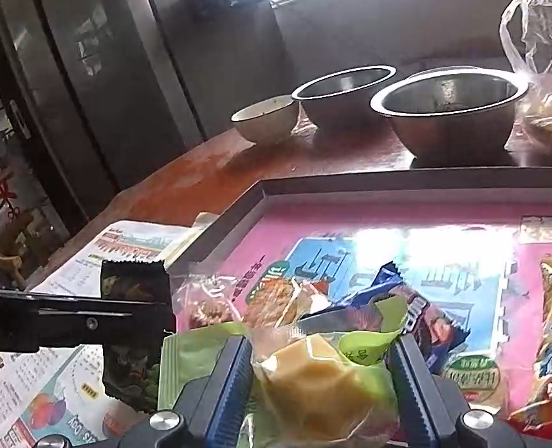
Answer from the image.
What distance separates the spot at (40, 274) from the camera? 53.1 centimetres, roughly.
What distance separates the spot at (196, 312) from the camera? 25.0 centimetres, roughly.
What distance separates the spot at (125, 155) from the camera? 126.3 centimetres, roughly.
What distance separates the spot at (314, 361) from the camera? 9.9 centimetres, roughly.
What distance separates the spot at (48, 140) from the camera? 154.6 centimetres, roughly.
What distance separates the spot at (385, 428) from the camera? 11.0 centimetres, roughly.
